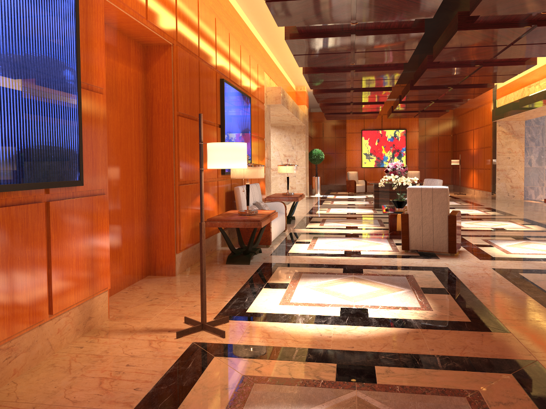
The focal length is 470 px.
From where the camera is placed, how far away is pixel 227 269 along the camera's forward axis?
578 cm

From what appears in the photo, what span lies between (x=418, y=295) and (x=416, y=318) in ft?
2.35

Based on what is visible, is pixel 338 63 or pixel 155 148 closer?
pixel 155 148

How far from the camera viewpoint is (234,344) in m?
3.33

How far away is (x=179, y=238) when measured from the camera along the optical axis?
18.0 feet

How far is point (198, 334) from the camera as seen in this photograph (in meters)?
3.54

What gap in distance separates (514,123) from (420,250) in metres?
11.6

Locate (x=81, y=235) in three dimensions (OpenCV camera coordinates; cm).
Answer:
(-140, 36, 345)

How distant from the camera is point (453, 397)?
2559 millimetres

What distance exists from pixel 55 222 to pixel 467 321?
10.4ft

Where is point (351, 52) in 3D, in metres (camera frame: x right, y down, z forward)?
(1.43, -2.42, 8.59)

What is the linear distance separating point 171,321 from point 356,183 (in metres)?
18.1

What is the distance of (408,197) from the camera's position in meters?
6.59

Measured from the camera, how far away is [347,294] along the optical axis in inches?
182

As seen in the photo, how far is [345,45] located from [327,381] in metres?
6.32

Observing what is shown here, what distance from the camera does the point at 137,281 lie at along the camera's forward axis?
520cm

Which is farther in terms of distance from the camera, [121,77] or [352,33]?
[352,33]

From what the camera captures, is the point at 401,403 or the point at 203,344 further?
the point at 203,344

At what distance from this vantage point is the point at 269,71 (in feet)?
38.3

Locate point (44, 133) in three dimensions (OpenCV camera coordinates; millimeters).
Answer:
(-1427, -327, 2952)

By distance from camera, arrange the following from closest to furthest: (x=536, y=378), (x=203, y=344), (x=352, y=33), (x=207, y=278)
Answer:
(x=536, y=378)
(x=203, y=344)
(x=207, y=278)
(x=352, y=33)

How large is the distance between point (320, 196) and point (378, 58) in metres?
10.7

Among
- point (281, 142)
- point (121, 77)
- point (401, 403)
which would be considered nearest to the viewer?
point (401, 403)
